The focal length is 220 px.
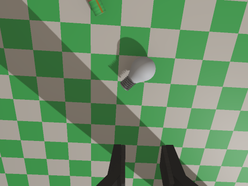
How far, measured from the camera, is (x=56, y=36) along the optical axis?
20.8 centimetres

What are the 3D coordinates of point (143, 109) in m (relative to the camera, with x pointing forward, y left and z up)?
(0.245, -0.022, -0.018)

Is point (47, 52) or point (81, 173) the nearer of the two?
point (47, 52)

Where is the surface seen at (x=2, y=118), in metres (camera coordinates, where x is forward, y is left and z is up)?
(0.249, 0.138, -0.029)

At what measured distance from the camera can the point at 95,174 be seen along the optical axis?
0.29 meters

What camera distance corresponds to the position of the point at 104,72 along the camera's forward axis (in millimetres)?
225

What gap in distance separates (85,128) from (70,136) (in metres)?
0.02

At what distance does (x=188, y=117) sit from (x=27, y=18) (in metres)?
0.20

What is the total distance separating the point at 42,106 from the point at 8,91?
38mm

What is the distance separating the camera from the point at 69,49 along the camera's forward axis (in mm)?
214

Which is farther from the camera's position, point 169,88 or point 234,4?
point 169,88

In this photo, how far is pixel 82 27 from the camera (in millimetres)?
204

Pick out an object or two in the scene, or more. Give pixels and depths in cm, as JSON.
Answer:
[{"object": "bulb", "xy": [139, 72], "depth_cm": 20.1}]

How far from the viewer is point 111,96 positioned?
237 millimetres

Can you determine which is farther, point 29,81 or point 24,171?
point 24,171

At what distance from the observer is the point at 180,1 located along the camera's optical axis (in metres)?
0.20

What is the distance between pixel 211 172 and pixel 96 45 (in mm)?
221

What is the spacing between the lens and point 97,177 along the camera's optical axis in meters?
0.29
